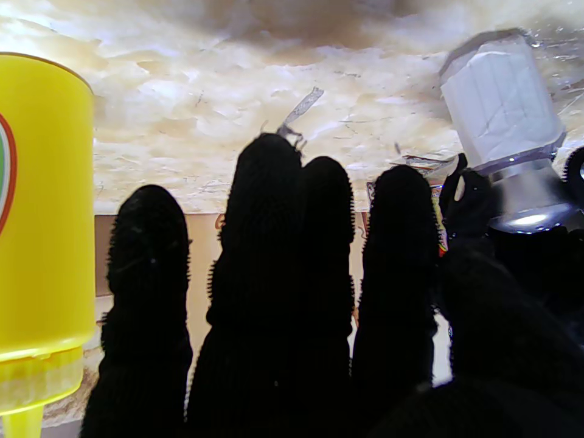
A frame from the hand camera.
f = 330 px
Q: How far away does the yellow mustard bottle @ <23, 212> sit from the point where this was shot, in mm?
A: 129 mm, roughly.
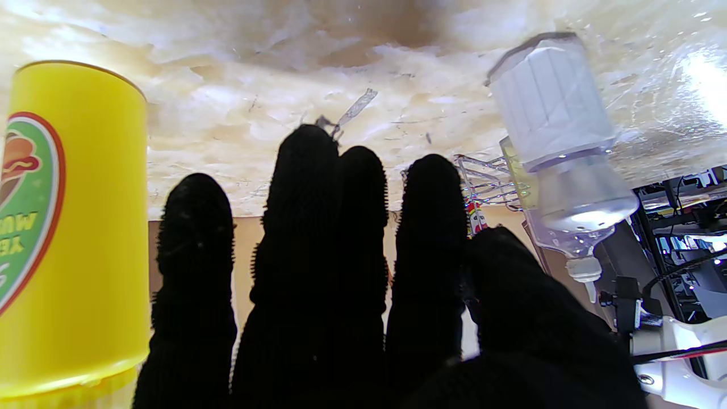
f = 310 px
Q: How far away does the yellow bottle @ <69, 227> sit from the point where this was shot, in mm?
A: 106 mm, roughly.
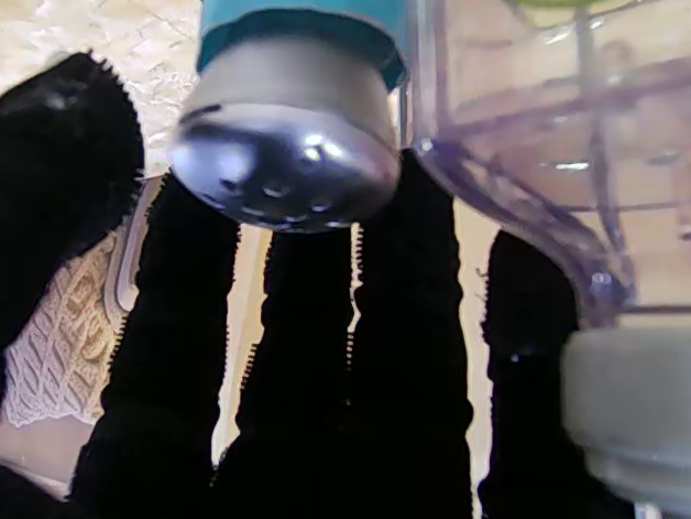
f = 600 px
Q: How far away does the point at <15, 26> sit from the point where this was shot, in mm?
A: 225 mm, roughly.
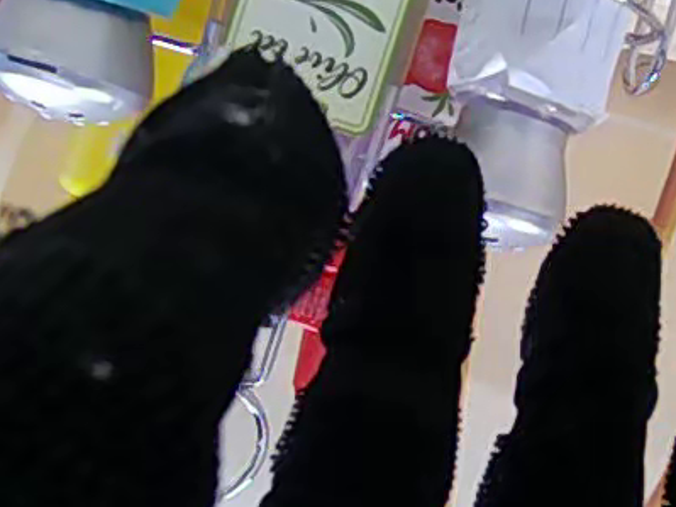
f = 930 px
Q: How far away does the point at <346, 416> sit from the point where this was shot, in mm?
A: 119 mm, roughly.
